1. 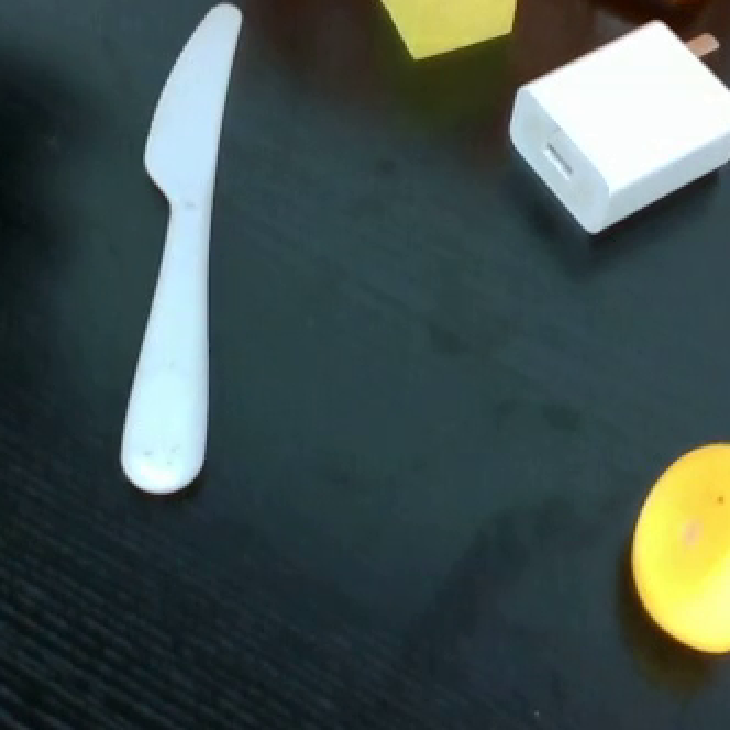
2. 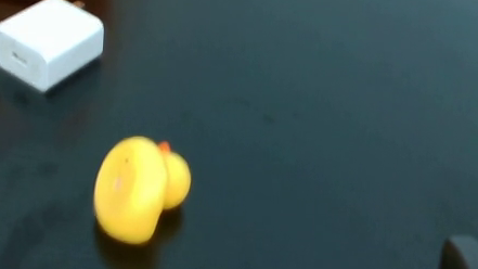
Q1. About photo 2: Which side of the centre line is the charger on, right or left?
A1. Left.

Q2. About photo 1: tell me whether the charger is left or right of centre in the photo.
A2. Right.

